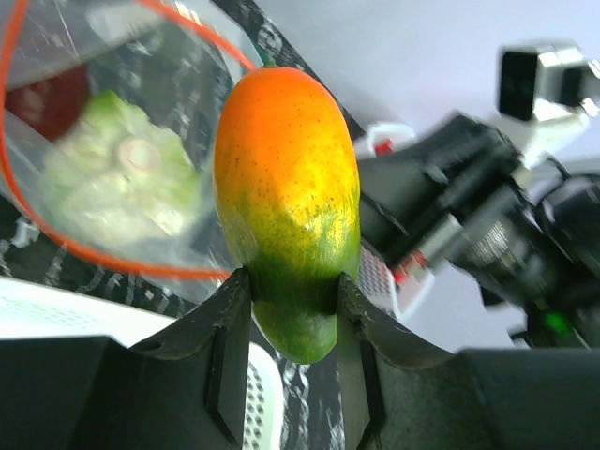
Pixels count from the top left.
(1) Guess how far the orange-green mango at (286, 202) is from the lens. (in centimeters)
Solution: 11.5 centimeters
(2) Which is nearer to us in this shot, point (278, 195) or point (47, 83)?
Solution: Point (278, 195)
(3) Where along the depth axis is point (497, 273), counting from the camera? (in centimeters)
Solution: 24.2 centimeters
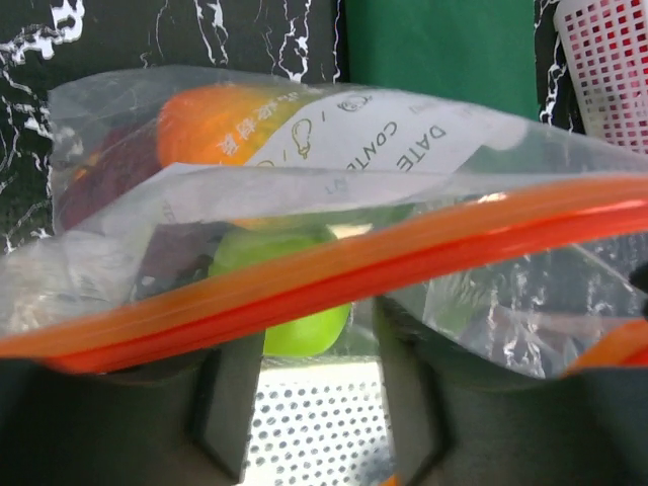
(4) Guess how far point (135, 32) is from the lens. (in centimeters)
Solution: 25.2 centimeters
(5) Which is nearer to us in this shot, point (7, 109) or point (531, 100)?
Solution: Point (7, 109)
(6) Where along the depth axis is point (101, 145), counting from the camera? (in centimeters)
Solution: 24.0 centimeters
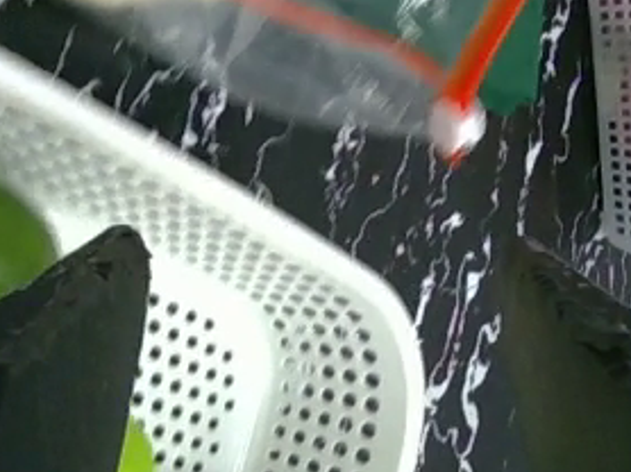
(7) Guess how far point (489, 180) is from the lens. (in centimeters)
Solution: 59.7 centimeters
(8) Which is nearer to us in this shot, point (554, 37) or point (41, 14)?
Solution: Point (41, 14)
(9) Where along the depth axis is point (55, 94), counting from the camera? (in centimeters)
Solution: 27.4 centimeters
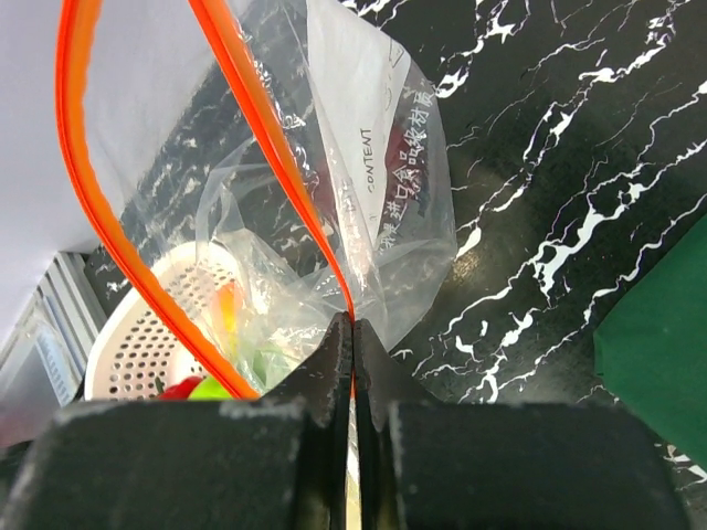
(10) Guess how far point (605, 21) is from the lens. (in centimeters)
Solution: 28.7 centimeters
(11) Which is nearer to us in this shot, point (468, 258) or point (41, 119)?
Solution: Point (468, 258)
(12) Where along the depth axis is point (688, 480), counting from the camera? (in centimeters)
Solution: 25.4 centimeters
